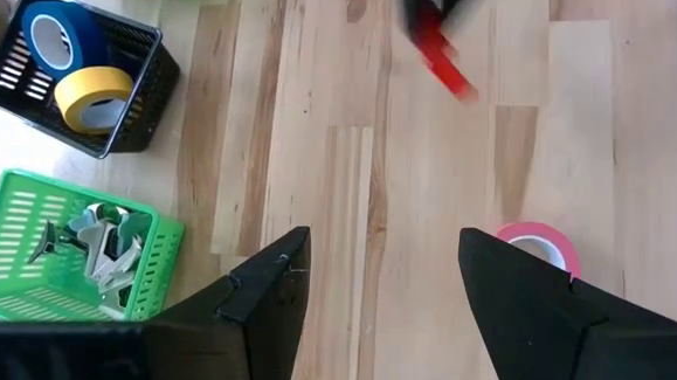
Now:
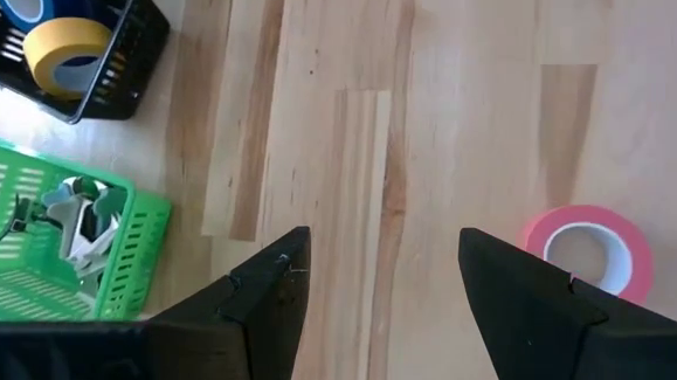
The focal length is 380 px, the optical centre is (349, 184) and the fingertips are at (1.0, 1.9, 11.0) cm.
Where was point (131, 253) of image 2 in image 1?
[152, 269]
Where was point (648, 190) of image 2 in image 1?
[579, 208]
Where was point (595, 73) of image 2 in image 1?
[537, 113]
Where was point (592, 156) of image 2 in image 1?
[536, 181]
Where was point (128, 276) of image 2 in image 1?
[148, 290]
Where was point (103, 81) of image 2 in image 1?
[125, 120]
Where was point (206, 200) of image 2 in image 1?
[214, 222]
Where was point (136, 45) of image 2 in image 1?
[152, 88]
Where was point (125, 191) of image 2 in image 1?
[146, 215]
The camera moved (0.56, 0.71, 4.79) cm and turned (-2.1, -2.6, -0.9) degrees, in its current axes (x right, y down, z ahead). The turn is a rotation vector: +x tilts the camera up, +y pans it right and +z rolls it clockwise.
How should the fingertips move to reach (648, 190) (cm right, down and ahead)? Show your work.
Match in image 1: (579, 208)
Lens distortion: small
Without the rotation = (579, 208) rotated by (2.1, 2.6, 0.9) degrees = (602, 198)
Parallax in x = 602 - 648 = -46 px
Pixels from centre = 602 - 349 = 253 px
Depth = (focal length * move right - pixels from centre * move ahead) / parallax = (380 * 0.56 - 253 * 4.79) / (-46) = (212.8 - 1211.87) / (-46) = -999.07 / (-46) = 21.7 cm
Right of the camera ≈ 17.3 cm
Down from the camera ≈ 0.3 cm
From the fingertips = (right, down, depth) - fingertips = (17.3, 0.3, 21.7) - (1.0, 1.9, 11.0) = (16.3, -1.6, 10.7) cm
Between the fingers? no
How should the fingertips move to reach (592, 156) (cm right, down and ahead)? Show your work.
Match in image 1: (536, 181)
Lens distortion: small
Without the rotation = (536, 181) rotated by (2.1, 2.6, 0.9) degrees = (558, 170)
Parallax in x = 558 - 592 = -34 px
Pixels from centre = 558 - 349 = 209 px
Depth = (focal length * move right - pixels from centre * move ahead) / parallax = (380 * 0.56 - 209 * 4.79) / (-34) = (212.8 - 1001.11) / (-34) = -788.31 / (-34) = 23.2 cm
Right of the camera = (x - centre x) * depth / focal length = (592 - 349) * 23.2 / 380 = 14.8 cm
Down from the camera = (y - centre y) * depth / focal length = (156 - 184) * 23.2 / 380 = -1.7 cm
From the fingertips = (right, down, depth) - fingertips = (14.8, -1.7, 23.2) - (1.0, 1.9, 11.0) = (13.8, -3.6, 12.2) cm
Between the fingers? no
